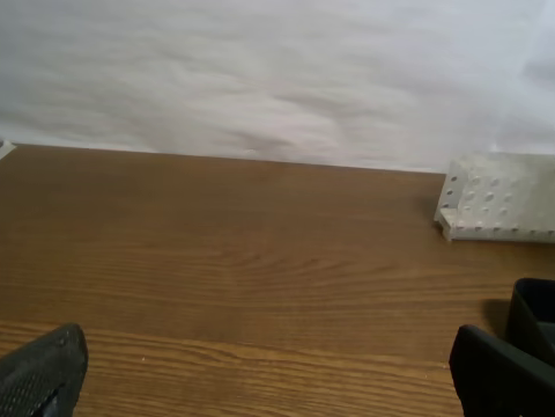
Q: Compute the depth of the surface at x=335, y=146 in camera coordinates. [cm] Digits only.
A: 62.4
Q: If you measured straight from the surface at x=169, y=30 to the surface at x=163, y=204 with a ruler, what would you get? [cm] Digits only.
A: 26.8
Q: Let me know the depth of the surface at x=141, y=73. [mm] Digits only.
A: 589
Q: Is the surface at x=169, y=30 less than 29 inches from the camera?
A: Yes.
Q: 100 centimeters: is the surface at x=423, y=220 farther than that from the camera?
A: No.
